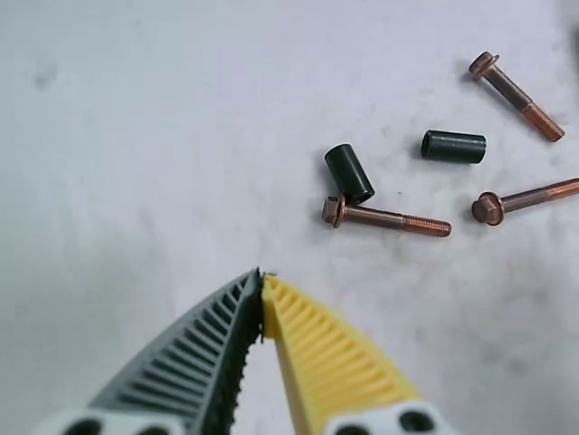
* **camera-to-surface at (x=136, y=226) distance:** 9.3 inches
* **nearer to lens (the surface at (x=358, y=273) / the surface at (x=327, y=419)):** the surface at (x=327, y=419)
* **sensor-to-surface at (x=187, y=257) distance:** 9.0 inches
